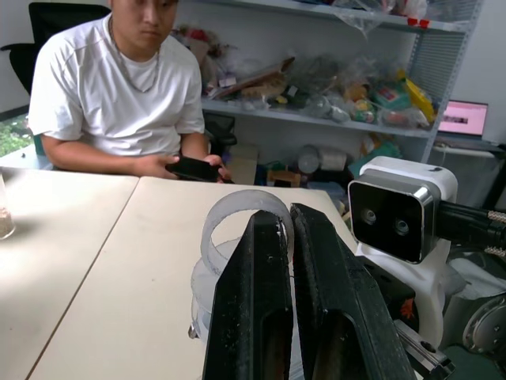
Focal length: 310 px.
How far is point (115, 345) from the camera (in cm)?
30.1
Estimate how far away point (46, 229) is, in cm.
43.9
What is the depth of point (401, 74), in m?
1.583
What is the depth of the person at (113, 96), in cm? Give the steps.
Real size ~ 49.9 cm
Endpoints: (28, 117), (200, 76)
Size in the image = sqrt((200 - 28)**2 + (117 - 76)**2) = 177 px
Depth = focal length * real size / size in the image = 310 * 49.9 / 177 = 87.4 cm
